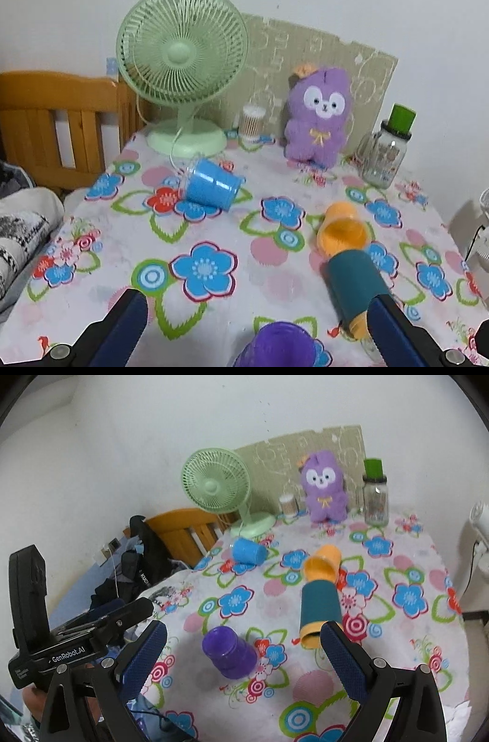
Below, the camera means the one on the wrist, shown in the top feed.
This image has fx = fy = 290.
Width across the blue cup near (213, 183), please.
(A) 7.6 cm
(B) 4.9 cm
-> (A) 7.6 cm
Need depth of the blue cup near (213, 183) from the camera.
(A) 91.4 cm
(B) 42.0 cm
-> (B) 42.0 cm
What's the distance to the orange cup near (341, 233) from the camera position?
(A) 45.0 cm
(B) 28.1 cm
-> (A) 45.0 cm
What distance is the floral bench near (206, 307) from the camera at?
(A) 7.5 cm
(B) 64.9 cm
(C) 31.7 cm
(D) 15.4 cm
-> (C) 31.7 cm
